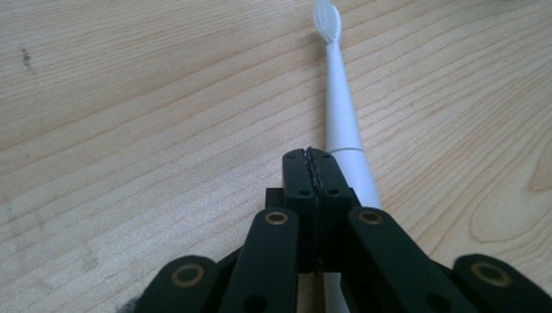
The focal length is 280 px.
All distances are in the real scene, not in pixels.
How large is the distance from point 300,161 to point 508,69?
152mm

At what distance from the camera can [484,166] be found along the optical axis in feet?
0.455

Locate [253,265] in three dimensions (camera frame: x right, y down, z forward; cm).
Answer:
(-0.5, 2.2, 5.7)

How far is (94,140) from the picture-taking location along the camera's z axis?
4.84 inches

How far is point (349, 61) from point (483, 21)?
0.317 ft

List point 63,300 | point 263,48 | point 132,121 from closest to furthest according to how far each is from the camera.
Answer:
point 63,300, point 132,121, point 263,48

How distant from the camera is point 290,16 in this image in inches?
6.22

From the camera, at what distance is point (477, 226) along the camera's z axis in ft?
0.418

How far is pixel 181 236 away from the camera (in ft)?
0.372

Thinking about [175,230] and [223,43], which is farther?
[223,43]

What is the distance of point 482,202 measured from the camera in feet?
0.432

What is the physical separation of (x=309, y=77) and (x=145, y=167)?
8.9 cm

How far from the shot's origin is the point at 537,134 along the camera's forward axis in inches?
5.83

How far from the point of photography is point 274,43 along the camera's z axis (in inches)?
5.92

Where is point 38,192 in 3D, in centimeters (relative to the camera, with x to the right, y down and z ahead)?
(-9.6, 1.4, 11.3)

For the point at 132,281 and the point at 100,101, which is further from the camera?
the point at 100,101

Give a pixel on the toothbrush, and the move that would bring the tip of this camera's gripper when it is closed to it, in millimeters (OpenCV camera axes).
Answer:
(341, 123), offset (16, -21, -3)

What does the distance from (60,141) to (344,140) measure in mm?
120
